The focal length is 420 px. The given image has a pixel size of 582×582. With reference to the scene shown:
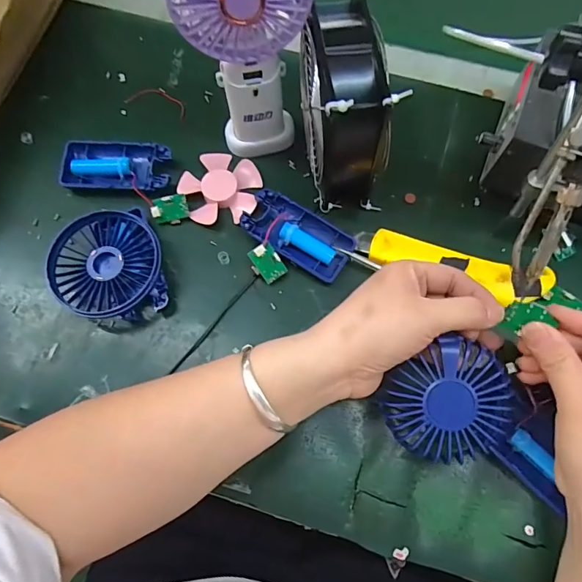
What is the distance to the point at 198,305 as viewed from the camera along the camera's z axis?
351 mm

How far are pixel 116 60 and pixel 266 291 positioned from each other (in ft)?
0.95

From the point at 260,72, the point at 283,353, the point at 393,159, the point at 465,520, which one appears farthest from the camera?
the point at 393,159

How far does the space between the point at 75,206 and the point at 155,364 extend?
0.17 metres

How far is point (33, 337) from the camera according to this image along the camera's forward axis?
0.34m

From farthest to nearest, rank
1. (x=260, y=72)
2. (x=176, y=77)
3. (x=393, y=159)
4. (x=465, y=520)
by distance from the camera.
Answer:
(x=176, y=77) → (x=393, y=159) → (x=260, y=72) → (x=465, y=520)

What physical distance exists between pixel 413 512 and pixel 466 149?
1.015 ft

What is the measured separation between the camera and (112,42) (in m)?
0.44

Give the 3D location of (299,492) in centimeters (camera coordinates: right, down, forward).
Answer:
(0.7, 14.8, 30.1)

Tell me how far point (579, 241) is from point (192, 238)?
0.33 meters

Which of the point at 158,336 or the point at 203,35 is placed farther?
the point at 158,336

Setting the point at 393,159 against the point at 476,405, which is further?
the point at 393,159

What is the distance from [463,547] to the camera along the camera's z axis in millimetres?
282

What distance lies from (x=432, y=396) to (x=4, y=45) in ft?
1.52

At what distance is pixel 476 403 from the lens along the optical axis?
261mm

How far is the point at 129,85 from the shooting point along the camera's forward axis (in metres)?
0.43

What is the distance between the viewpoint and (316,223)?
35.3 centimetres

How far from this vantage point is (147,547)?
1.402 ft

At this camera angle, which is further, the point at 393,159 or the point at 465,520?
the point at 393,159

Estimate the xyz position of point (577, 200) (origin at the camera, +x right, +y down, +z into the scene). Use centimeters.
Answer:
(15.6, -4.9, 22.4)

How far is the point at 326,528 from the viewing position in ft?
0.96

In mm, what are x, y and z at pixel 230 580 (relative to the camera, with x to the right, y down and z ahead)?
(-54, 259, 366)

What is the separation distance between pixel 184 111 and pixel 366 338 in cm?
29.7
